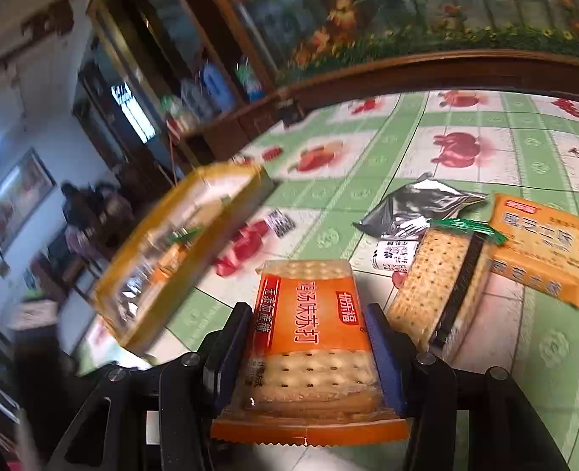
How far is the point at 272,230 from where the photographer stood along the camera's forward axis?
11.75 inches

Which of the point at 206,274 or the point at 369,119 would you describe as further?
the point at 369,119

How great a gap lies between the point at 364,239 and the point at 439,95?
0.37 meters

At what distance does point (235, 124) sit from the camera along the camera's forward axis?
4.801 feet

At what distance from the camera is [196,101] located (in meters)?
1.52

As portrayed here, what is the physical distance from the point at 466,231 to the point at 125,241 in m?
3.73

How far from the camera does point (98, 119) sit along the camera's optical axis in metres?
3.24

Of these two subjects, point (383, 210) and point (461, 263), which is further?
point (383, 210)

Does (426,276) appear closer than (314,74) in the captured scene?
Yes

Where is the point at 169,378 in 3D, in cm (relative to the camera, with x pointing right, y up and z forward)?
(-3.6, -4.2, 6.3)

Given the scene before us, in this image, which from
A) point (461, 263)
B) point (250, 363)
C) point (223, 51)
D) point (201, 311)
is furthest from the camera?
point (223, 51)

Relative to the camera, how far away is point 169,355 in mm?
226

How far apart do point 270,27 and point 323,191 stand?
53.43 inches

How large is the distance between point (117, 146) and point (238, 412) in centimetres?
471.6

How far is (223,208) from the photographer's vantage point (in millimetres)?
309

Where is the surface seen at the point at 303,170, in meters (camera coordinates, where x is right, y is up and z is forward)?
(0.020, 0.094, 0.376)

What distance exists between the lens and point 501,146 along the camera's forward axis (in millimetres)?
220

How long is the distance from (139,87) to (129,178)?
2286 millimetres

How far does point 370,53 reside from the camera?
0.96 m

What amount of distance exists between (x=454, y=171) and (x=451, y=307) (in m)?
0.18

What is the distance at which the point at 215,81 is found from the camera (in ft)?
4.72

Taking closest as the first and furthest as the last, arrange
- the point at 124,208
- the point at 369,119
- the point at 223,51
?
the point at 369,119 < the point at 223,51 < the point at 124,208

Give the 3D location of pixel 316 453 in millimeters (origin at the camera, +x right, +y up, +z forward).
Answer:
(13, -128, 114)
